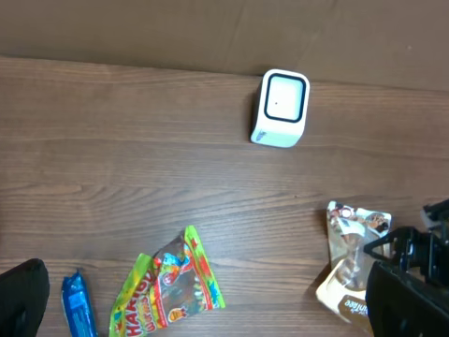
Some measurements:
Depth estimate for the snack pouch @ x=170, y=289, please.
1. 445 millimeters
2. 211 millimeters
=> 1
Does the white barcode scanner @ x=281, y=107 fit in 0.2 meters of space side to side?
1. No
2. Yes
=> 2
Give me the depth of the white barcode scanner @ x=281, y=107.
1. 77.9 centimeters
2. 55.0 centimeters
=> 2
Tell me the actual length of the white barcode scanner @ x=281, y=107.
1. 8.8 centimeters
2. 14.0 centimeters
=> 2
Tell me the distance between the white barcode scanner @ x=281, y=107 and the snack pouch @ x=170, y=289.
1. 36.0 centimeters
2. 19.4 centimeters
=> 1
